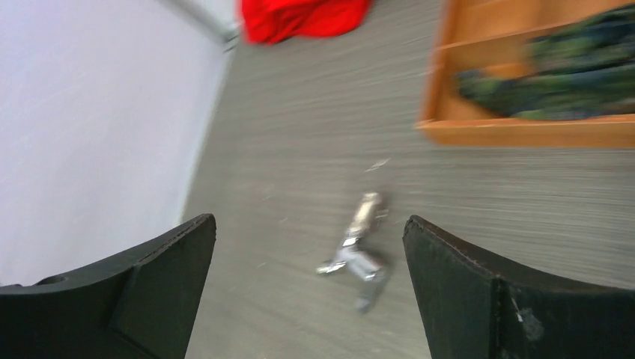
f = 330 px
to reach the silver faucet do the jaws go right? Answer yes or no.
yes
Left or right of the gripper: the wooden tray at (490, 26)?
right
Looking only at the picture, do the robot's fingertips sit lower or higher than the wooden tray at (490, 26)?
lower
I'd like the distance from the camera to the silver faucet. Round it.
32 centimeters
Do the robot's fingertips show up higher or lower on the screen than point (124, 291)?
higher
